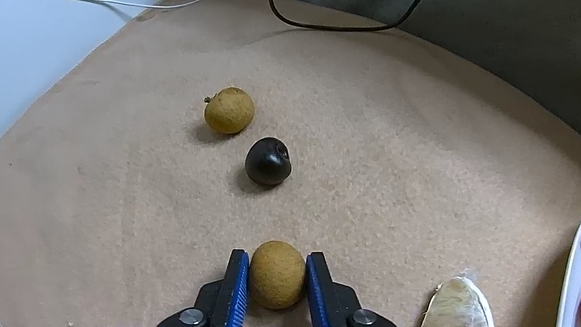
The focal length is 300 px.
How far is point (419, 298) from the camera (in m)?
0.112
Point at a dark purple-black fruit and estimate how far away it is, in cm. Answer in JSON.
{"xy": [267, 160], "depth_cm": 14.3}
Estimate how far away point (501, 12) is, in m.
0.140
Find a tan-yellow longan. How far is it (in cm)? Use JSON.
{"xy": [277, 280], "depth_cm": 10.7}
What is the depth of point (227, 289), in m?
0.093
